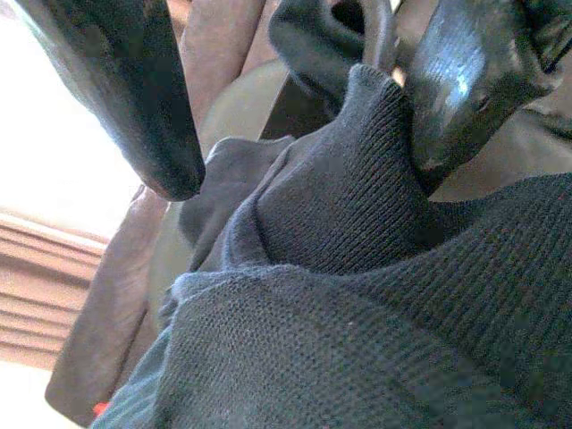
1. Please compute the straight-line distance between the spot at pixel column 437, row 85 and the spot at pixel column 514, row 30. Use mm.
14
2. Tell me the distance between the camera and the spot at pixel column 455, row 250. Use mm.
61
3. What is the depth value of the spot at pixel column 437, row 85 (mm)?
66
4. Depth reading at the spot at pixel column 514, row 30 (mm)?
55
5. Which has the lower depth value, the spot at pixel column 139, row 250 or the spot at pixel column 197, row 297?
spot at pixel column 197, row 297
